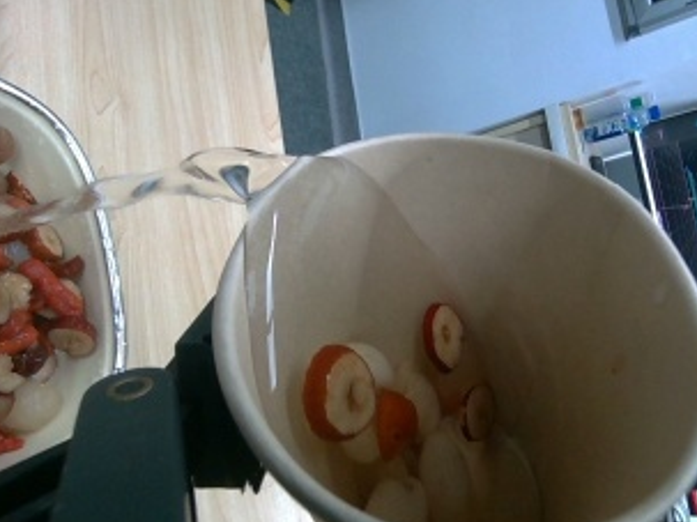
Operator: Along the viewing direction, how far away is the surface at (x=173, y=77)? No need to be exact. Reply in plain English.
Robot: Relative to the camera, the surface at (x=173, y=77) sits at a depth of 16 inches.
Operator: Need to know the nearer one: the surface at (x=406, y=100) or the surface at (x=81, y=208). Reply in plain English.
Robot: In the depth comparison of the surface at (x=406, y=100) and the surface at (x=81, y=208), the closer one is the surface at (x=81, y=208).
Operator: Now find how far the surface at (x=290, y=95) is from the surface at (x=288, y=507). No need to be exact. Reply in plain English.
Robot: distance from the surface at (x=288, y=507) to the surface at (x=290, y=95) is roughly 52 inches
